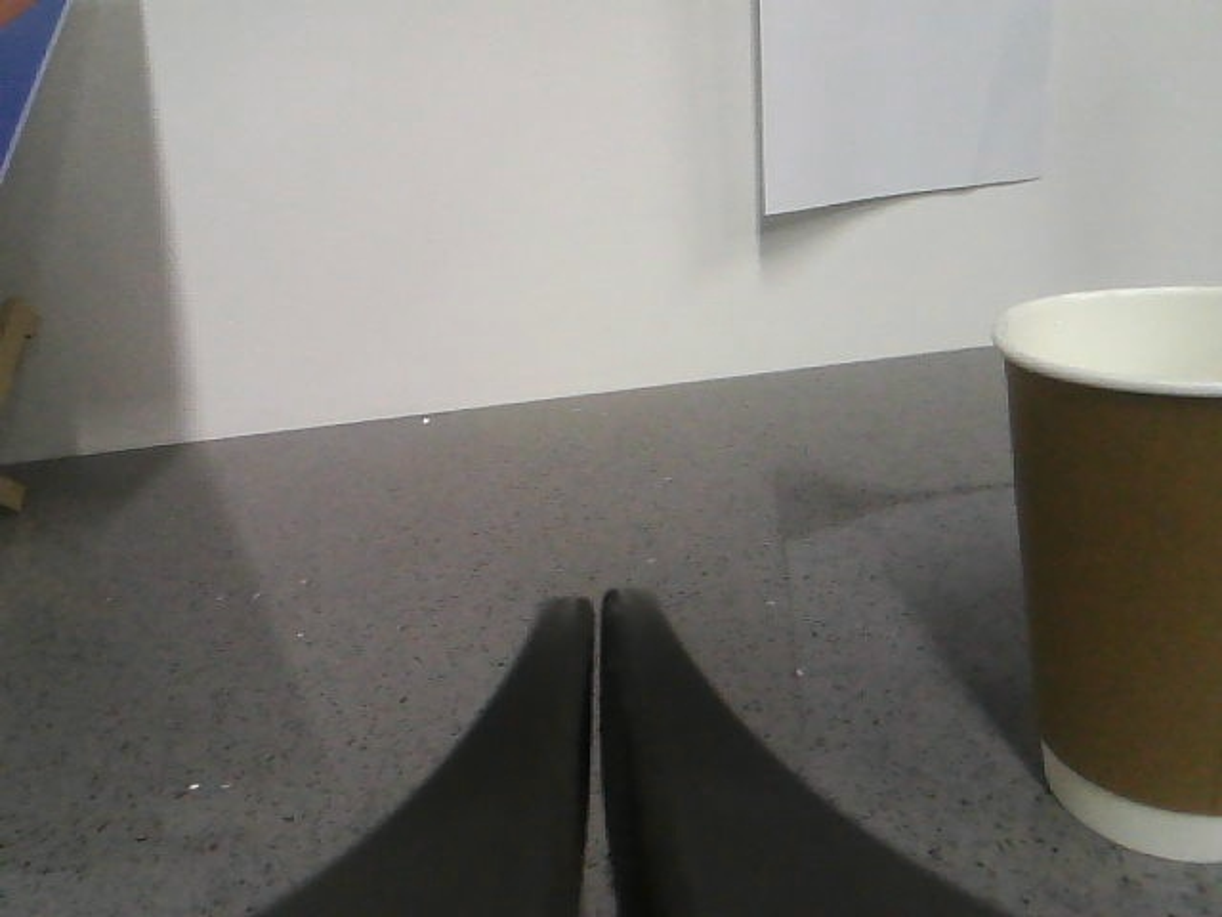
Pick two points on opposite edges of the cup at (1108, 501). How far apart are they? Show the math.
Actual size ≈ 14.4 cm
Edge pixels: (1108, 291), (1108, 837)
Size in the image = 837 - 291 = 546 px
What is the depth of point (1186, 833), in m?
0.227
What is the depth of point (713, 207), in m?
0.647
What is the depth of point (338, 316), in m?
0.662
